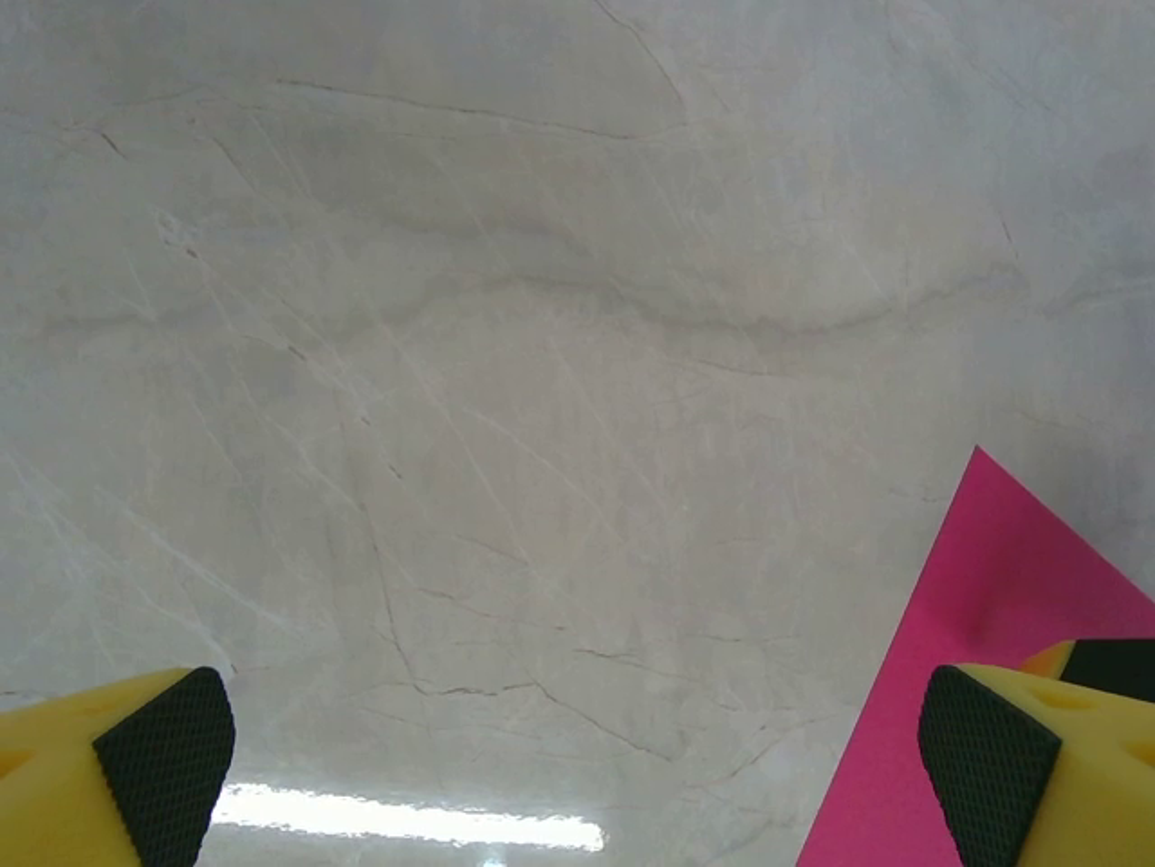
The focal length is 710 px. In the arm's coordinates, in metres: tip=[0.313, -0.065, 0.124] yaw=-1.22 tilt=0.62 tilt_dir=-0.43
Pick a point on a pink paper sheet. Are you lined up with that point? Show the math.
Pink paper sheet: at (1013, 586)
Spot straight below the gripper: (387, 559)
Offset right in the image ≈ 0.266 m
Offset up in the image ≈ -0.036 m
Image right, in the arm's axes = (cos(yaw), sin(yaw)) = (cos(-1.22), sin(-1.22)) = (0.344, -0.939)
Image up, in the arm's axes = (-sin(yaw), cos(yaw)) = (0.939, 0.344)
Move = offset right × image right + offset up × image up = 0.266 × (0.344, -0.939) + (-0.036) × (0.939, 0.344) = (0.058, -0.262) m
New position = tip + move = (0.313, -0.065) + (0.058, -0.262) = (0.371, -0.327) m
Length of the move = √(0.058² + (-0.262)²) = 0.268 m
Lined up (within 0.02 m)? 0.268 ≥ 0.02, so no
